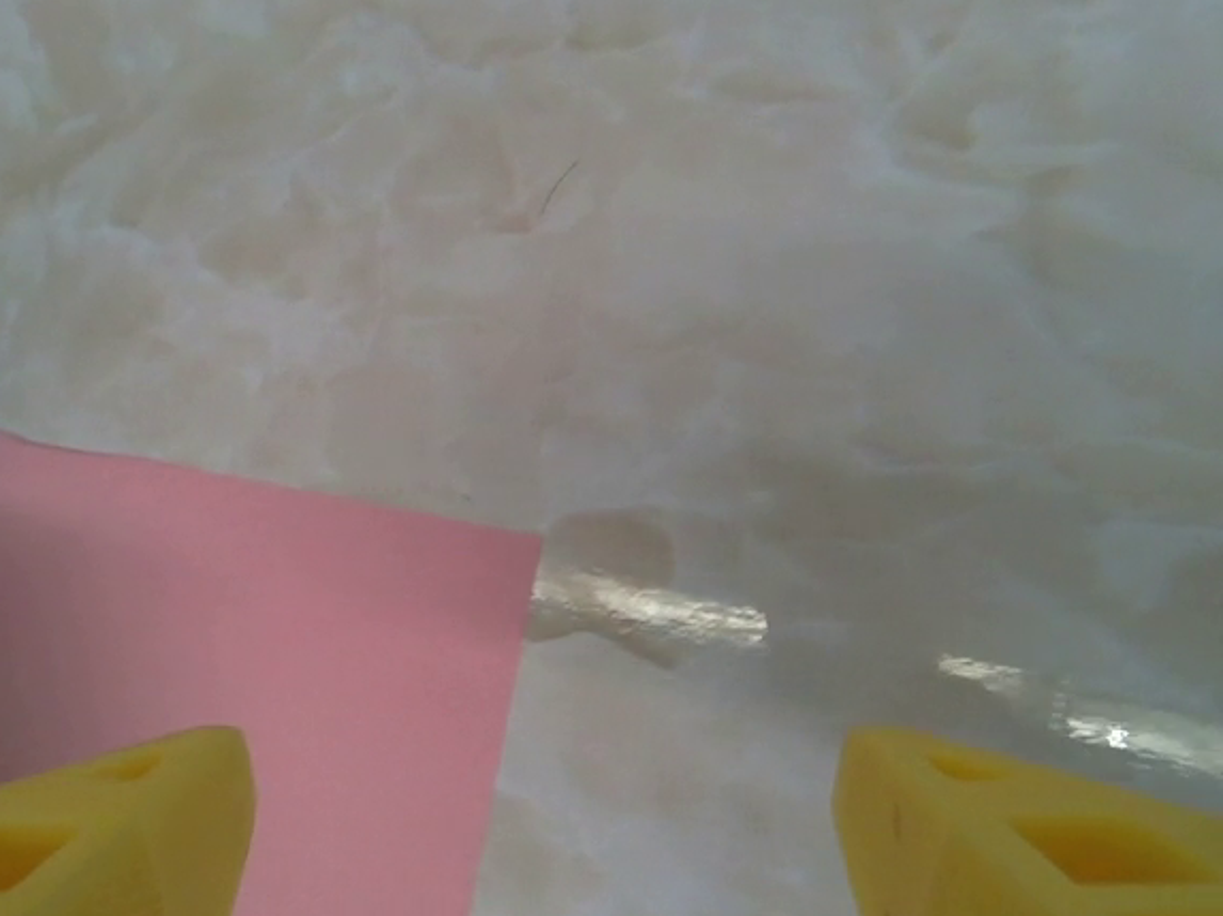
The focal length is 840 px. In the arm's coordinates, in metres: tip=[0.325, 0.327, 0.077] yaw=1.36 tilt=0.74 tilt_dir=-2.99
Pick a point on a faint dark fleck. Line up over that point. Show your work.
Faint dark fleck: pixel (558, 188)
Where the gripper would land: (653, 721)
Gap right in the image ~ -0.016 m
Gap up in the image ~ 0.108 m
Image right, in the arm's axes = (cos(yaw), sin(yaw)) = (cos(1.36), sin(1.36)) = (0.209, 0.978)
Image up, in the arm's axes = (-sin(yaw), cos(yaw)) = (-0.978, 0.209)
Move = gap right * image right + gap up * image up = -0.016 * (0.209, 0.978) + 0.108 * (-0.978, 0.209) = (-0.109, 0.007) m
Target = tip + move = (0.325, 0.327) + (-0.109, 0.007) = (0.216, 0.334) m
Length of the move = sqrt((-0.109)**2 + 0.007**2) = 0.109 m
Lined up before moving (within 0.02 m)? 0.109 >= 0.02, so no
